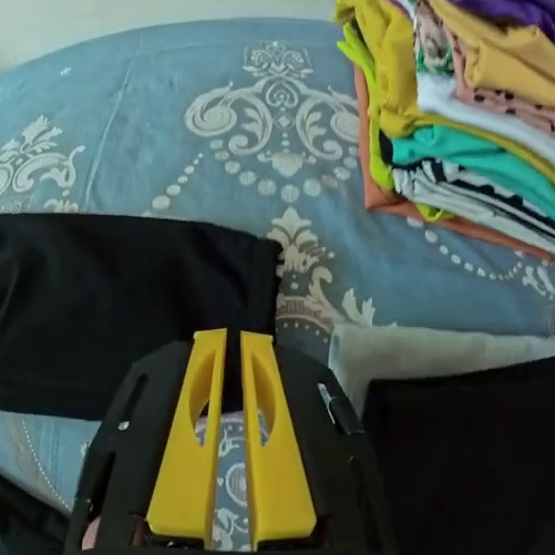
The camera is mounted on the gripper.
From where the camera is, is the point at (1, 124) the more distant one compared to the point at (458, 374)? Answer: Yes.
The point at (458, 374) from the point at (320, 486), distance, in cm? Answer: 18.4 centimetres.
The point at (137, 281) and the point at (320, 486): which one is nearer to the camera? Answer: The point at (320, 486).
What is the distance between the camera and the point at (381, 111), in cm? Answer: 20.6 centimetres.
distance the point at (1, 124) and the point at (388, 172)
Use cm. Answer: 59.1 centimetres.
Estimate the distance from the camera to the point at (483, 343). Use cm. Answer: 20.7 centimetres.
